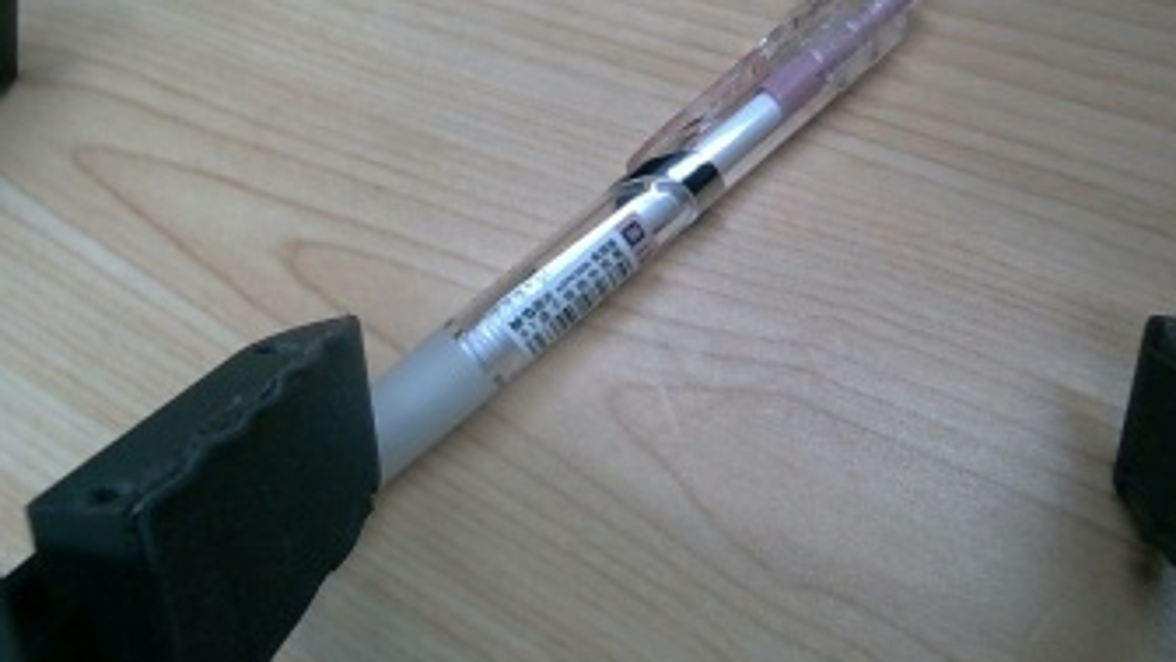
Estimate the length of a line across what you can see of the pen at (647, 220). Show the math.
Real size ≈ 1.2 cm
Endpoints: (613, 182), (666, 242)
Apparent size = √((666 - 613)² + (242 - 182)²) = 80 px
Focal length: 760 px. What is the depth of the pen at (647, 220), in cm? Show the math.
Distance = focal length · real size / apparent size = 760 · 1.2 / 80 = 11.4 cm
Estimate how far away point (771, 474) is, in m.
0.099
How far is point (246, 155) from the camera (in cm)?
13.0
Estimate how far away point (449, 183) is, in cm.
12.4
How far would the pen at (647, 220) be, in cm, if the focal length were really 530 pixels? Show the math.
Distance = focal length · real size / apparent size = 530 · 1.2 / 80 = 8.0 cm
